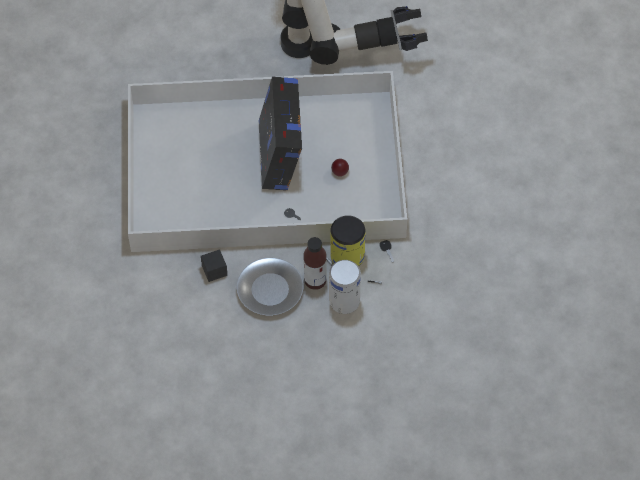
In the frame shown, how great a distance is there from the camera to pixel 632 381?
12.040 feet

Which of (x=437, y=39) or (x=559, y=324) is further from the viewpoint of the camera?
(x=437, y=39)

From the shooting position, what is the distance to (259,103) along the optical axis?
13.281 feet

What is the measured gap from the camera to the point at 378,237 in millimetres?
3850

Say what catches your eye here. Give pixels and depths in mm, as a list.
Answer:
- can (348, 239): 3728 mm
- box (280, 133): 3795 mm

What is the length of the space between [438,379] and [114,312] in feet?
2.309

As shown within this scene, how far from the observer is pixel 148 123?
158.30 inches

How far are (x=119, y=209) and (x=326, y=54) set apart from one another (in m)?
0.587

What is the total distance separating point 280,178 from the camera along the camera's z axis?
3.879 m

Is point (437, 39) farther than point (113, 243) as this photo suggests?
Yes

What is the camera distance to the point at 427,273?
381.0 cm

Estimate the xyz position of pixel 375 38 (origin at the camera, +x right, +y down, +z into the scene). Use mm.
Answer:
(126, -456, 3999)

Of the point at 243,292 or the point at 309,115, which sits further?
the point at 309,115

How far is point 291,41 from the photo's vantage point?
13.456 feet

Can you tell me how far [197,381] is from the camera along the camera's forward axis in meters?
3.677

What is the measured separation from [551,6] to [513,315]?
852 millimetres

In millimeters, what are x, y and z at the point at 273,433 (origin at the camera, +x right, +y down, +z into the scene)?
(-95, 396, 3613)

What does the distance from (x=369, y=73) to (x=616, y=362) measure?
86.8 centimetres
